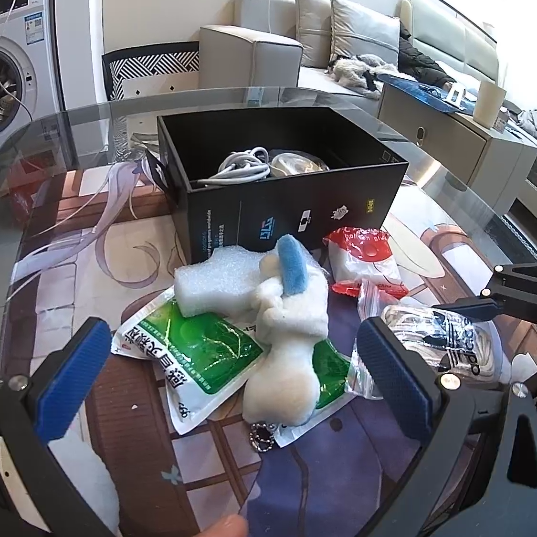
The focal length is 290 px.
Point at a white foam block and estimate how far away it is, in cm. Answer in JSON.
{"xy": [213, 284], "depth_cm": 15.8}
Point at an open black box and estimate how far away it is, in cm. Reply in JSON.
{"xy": [285, 203], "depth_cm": 17.9}
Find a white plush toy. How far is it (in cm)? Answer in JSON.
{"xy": [294, 322], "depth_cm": 13.1}
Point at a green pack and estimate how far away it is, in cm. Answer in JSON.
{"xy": [194, 346], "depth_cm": 14.8}
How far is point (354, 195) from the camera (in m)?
0.199
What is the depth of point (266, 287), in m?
0.149
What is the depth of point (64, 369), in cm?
7.3
